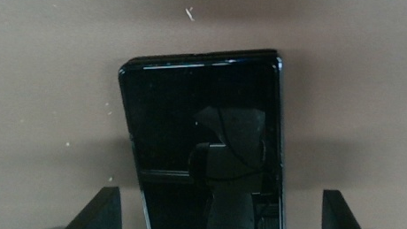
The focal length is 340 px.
Figure out the three-component gripper-frame offset to the phone located at x=205, y=159.
8 millimeters left, then 21 millimeters up, then 4 millimeters back
